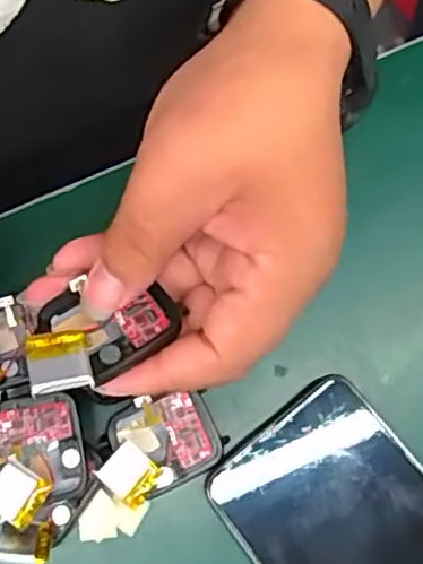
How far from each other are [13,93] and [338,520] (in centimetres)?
22.9

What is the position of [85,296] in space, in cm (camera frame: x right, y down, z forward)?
(-4.4, 0.5, 24.7)

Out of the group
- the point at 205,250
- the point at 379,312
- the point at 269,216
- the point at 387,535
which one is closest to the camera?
the point at 269,216

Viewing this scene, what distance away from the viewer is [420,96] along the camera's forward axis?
355mm

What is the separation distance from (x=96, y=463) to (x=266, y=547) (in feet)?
0.249

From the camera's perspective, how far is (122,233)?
23.1 cm

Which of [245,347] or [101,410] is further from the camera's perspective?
[101,410]

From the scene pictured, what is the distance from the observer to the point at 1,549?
279 millimetres

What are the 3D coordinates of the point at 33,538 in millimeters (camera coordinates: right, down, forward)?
(-70, 99, 285)

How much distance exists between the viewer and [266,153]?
22.1cm

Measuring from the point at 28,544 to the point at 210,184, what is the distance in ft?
0.535

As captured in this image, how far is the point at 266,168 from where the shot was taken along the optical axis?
8.66 inches

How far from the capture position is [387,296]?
0.334 meters

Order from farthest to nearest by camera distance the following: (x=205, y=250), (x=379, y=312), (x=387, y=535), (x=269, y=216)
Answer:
1. (x=379, y=312)
2. (x=387, y=535)
3. (x=205, y=250)
4. (x=269, y=216)

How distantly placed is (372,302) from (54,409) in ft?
0.492

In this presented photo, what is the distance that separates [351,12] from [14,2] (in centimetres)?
12.7

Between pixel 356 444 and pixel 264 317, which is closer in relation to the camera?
pixel 264 317

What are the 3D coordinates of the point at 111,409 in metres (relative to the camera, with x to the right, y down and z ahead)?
(-0.044, 0.056, 0.316)

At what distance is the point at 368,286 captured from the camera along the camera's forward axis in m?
0.335

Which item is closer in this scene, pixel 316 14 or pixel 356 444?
pixel 316 14

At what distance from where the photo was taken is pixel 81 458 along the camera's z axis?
0.296 m

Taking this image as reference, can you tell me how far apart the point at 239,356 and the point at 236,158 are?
6.2cm

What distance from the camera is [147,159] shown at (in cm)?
21.7
